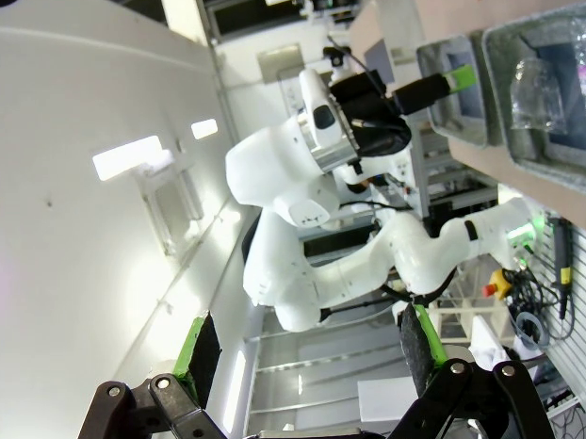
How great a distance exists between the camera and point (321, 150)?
1.321 feet

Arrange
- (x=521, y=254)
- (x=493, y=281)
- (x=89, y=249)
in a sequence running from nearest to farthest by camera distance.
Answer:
(x=521, y=254) → (x=493, y=281) → (x=89, y=249)

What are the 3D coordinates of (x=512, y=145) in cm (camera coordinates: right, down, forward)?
(35.3, -12.1, 46.8)

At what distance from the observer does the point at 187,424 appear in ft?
0.268

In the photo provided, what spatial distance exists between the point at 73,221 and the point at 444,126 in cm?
189.6

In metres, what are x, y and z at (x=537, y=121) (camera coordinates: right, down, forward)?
(0.381, -0.156, 0.427)

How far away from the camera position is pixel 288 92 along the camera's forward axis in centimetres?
605.3

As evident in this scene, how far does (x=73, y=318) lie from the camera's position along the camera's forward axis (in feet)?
4.946

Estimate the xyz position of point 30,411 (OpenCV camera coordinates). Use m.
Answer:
(-1.142, 0.825, 1.004)

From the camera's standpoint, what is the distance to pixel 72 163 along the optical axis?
1787 millimetres

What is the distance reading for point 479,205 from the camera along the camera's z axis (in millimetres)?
2129

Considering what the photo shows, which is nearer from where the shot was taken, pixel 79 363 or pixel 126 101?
pixel 79 363

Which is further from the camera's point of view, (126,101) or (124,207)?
(126,101)

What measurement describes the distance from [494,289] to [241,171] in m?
0.914

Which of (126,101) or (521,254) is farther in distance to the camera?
(126,101)

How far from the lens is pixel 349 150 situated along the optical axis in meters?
0.402

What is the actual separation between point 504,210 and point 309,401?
3.266 metres

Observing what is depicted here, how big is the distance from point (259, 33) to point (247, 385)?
571.7 centimetres

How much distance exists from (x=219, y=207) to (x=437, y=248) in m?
3.778

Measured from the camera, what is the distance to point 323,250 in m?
5.860

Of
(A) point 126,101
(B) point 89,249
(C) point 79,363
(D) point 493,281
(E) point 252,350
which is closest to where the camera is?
(D) point 493,281

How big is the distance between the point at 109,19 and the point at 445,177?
308.7 cm

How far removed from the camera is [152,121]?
3018mm
